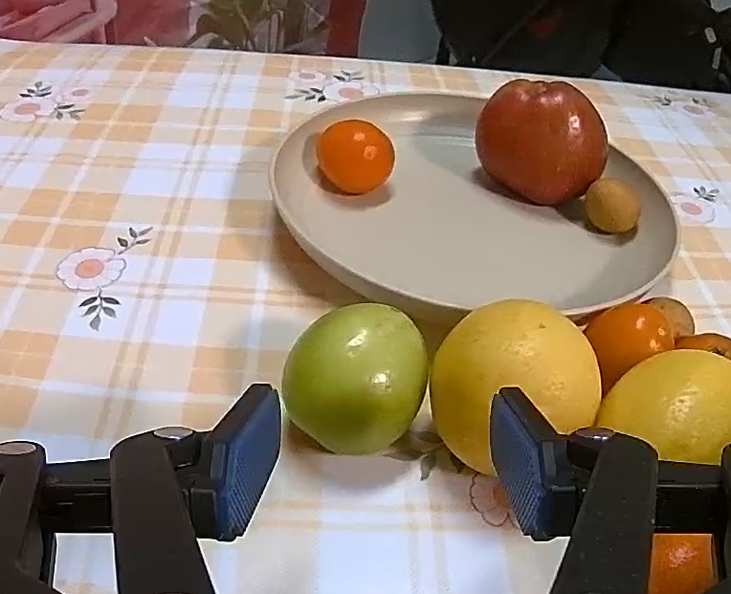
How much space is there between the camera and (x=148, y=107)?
41.9 centimetres

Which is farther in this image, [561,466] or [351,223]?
[351,223]

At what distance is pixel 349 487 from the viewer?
228 millimetres

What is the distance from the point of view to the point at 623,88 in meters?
0.52

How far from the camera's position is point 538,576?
0.673 ft

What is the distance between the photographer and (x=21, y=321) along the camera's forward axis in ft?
0.88

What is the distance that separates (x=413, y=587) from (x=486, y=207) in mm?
209

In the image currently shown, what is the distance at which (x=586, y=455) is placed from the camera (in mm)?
109

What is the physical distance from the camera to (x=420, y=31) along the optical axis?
1.67 metres

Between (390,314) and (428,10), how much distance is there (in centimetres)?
159.6

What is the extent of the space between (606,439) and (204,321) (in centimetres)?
19.9

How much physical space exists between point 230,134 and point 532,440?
32.4cm

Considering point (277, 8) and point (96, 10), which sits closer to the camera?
point (96, 10)

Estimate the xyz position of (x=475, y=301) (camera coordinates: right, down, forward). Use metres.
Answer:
(0.046, 0.002, 0.300)

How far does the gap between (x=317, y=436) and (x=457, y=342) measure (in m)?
0.05

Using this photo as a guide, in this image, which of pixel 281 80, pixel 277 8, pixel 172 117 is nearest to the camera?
pixel 172 117

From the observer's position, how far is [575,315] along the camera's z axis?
0.854 feet

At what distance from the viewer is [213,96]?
1.450 ft

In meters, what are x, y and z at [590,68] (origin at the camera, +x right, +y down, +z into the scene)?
(0.458, -0.458, 1.348)

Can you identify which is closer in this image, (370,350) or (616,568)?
(616,568)

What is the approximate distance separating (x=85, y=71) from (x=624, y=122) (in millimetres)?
381

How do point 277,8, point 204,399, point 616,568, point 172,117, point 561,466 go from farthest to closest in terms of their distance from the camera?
point 277,8, point 172,117, point 204,399, point 561,466, point 616,568

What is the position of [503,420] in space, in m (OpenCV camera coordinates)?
(0.027, 0.024, 0.136)
